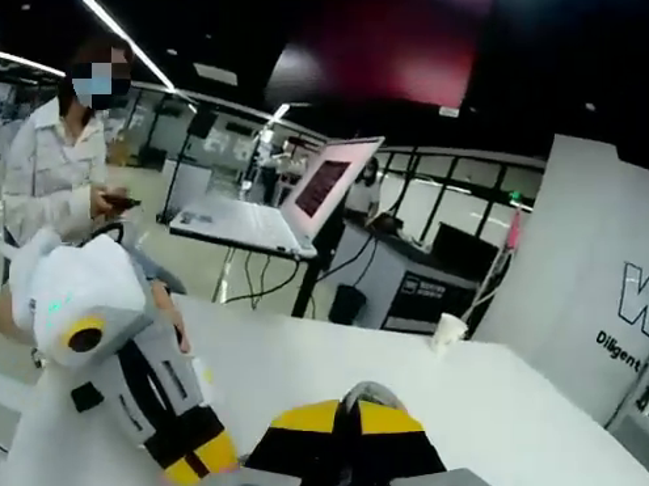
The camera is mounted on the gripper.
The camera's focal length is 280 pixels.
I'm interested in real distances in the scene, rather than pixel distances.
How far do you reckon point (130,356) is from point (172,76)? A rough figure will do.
603 centimeters
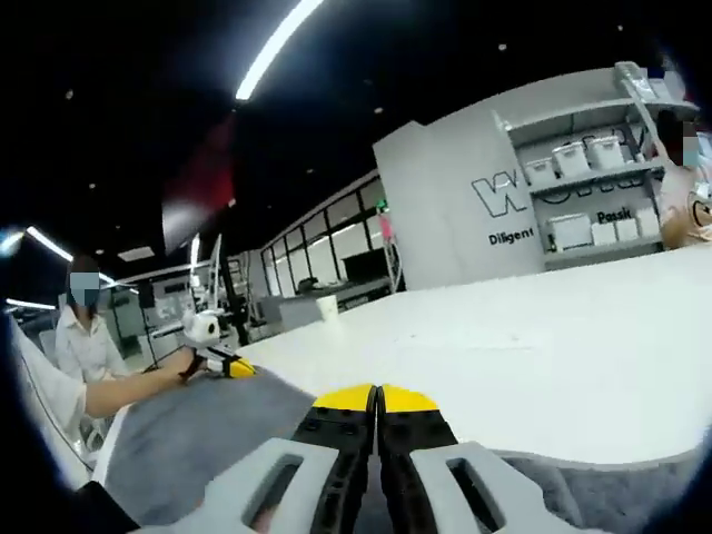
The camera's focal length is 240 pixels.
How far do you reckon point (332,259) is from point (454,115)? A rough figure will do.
364 centimeters
